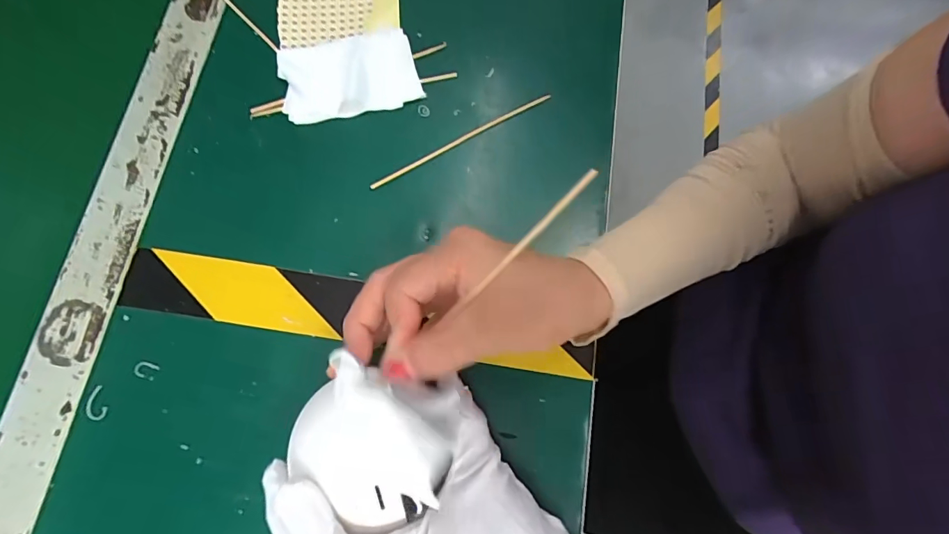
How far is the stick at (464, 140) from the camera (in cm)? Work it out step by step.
Endpoints: (369, 188), (550, 94)
Actual span ≈ 13.9 cm
Span in pixels = √((550 - 369)² + (188 - 94)²) = 204 px
Focal length ≈ 460 px
Depth = focal length · actual span / span in pixels = 460 · 13.9 / 204 = 31.3 cm
